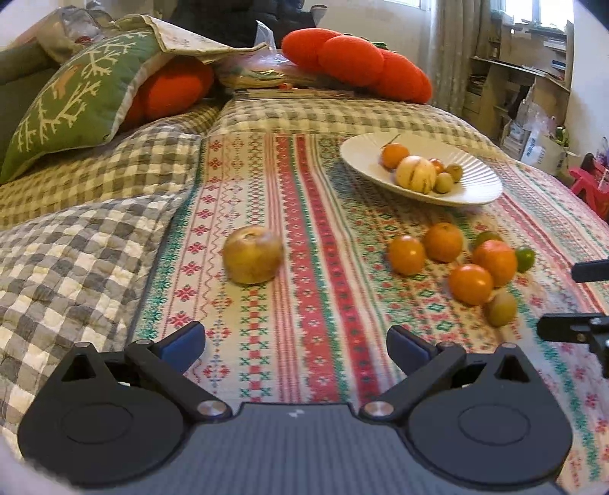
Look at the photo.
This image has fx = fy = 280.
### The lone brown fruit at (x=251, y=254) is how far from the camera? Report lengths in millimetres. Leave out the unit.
205

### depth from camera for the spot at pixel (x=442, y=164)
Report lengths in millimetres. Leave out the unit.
330

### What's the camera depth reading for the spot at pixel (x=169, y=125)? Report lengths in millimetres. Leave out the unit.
376

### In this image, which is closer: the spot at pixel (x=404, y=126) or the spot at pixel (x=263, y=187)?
spot at pixel (x=263, y=187)

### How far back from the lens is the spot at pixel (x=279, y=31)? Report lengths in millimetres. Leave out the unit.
818

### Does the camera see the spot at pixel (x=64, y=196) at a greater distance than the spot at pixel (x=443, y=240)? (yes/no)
Yes

